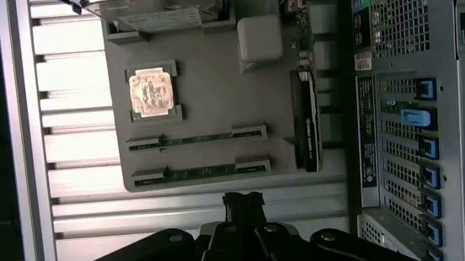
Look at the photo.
The distance between the lens and the processor chip located at column 151, row 88 is 342 mm.
The span of the processor chip located at column 151, row 88 from edge to edge is 43 mm.
